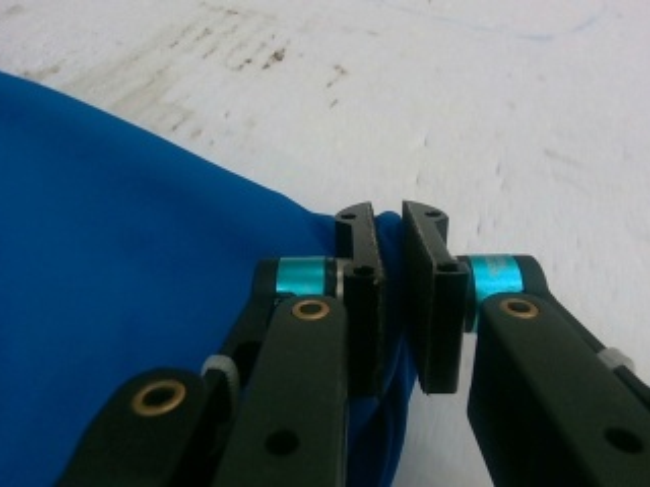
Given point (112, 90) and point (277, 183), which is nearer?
point (277, 183)

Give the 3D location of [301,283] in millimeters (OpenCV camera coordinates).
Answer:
(-4, 8, 86)

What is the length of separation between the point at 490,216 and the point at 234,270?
0.273 feet

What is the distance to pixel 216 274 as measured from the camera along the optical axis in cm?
12.4

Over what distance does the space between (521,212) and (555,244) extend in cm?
1.5

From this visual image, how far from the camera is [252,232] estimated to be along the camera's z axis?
0.13 metres

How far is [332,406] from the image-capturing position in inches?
2.06

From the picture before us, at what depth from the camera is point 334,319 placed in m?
0.07

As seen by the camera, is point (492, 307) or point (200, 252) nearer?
point (492, 307)

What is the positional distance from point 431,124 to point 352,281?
0.11 metres

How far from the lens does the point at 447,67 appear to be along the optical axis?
186 millimetres

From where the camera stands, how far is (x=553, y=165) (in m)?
0.15

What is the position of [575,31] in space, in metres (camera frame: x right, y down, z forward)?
(0.112, -0.095, 0.192)

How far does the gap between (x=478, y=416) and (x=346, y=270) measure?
1.34 inches

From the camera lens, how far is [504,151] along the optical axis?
0.16 m

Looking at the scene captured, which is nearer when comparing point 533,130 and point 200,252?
point 200,252

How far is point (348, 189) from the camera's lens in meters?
0.15

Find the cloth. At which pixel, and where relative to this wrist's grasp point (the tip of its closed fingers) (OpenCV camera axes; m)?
(66,252), offset (-0.092, -0.004, 0.025)
